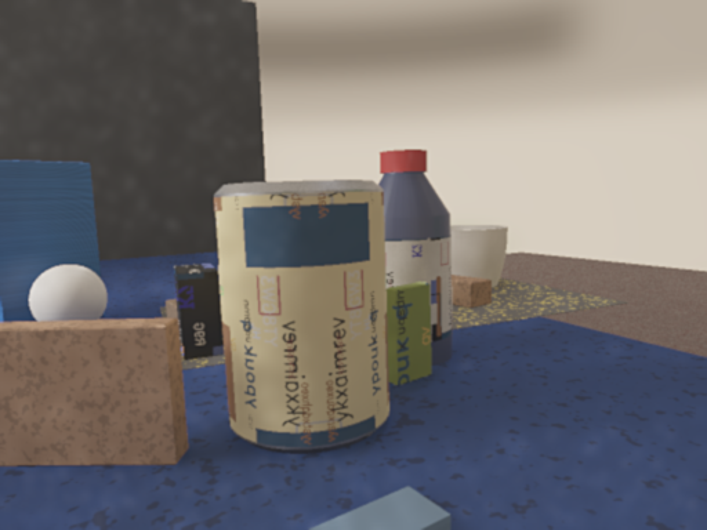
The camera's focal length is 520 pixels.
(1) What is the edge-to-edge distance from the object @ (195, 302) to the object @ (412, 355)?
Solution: 12.4 cm
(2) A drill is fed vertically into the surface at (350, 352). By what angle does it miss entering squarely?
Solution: 90 deg
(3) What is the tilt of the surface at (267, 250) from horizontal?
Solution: 90 deg
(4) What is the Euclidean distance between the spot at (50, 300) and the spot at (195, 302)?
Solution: 14.6 cm
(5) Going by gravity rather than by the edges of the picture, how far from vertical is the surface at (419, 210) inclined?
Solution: 30 deg
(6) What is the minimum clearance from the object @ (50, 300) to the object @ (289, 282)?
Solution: 22.3 cm
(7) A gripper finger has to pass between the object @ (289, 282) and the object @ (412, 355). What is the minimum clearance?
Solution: 2.2 cm
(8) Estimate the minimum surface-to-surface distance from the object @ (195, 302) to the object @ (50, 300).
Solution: 9.2 cm
